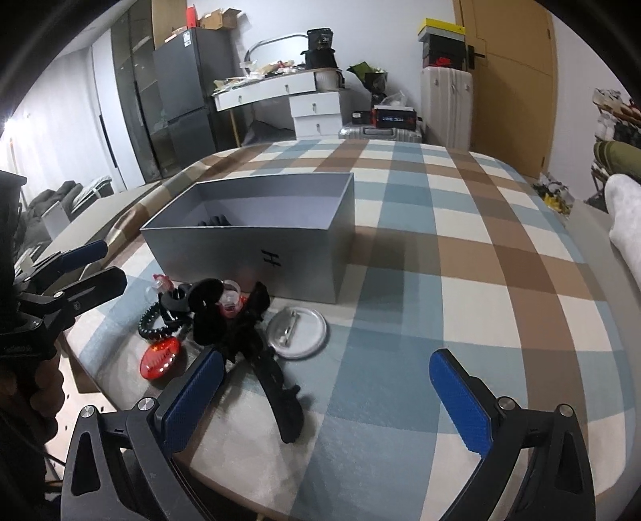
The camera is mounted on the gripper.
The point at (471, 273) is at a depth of 19.2 centimetres.
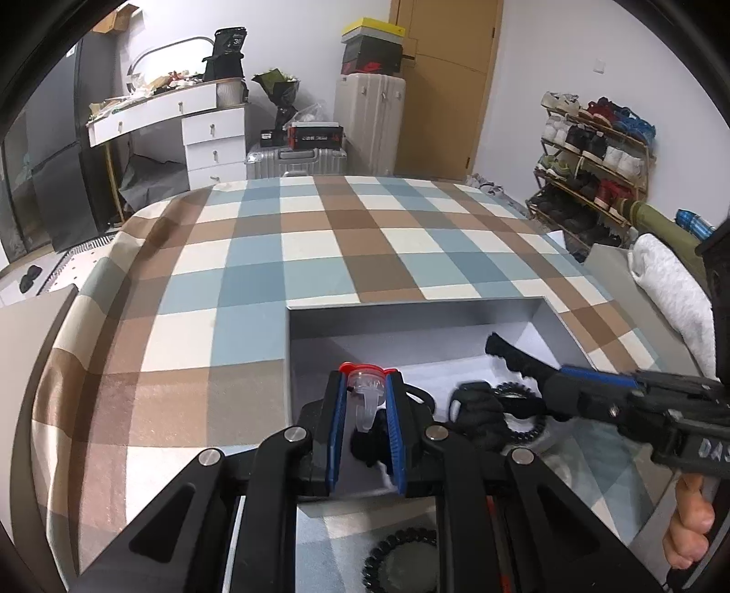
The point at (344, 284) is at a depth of 26.7 centimetres.
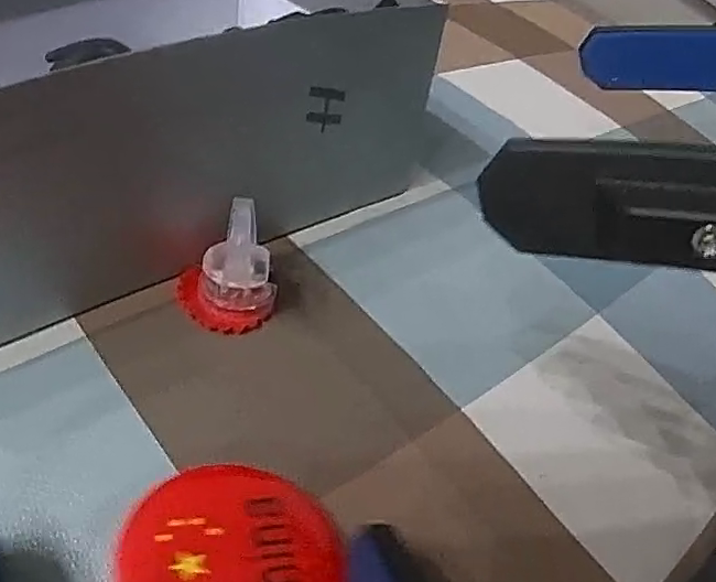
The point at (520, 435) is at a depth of 15.6 centimetres.
